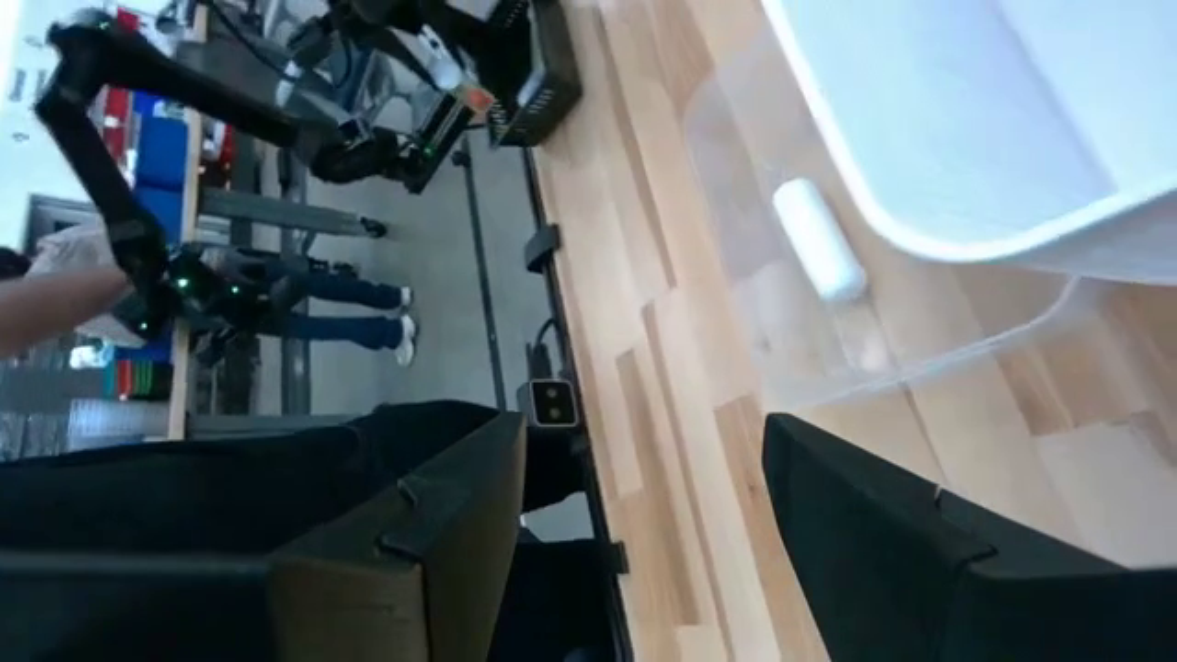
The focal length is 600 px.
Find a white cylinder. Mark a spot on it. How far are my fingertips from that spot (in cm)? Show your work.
Where the fingertips would meet: pixel (646, 437), depth ≈ 10.9 cm
White cylinder: pixel (835, 273), depth ≈ 32.8 cm
Forward = object depth - fingertip depth = 32.8 - 10.9 = 21.9 cm
Right of the fingertips ≈ 12.5 cm
Down from the fingertips ≈ -5.2 cm
Distance = √(forward² + right² + down²) = √(21.9² + 12.5² + (-5.2)²) = 25.7 cm
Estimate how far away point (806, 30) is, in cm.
13.9
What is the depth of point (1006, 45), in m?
0.278
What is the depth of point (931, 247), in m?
0.109
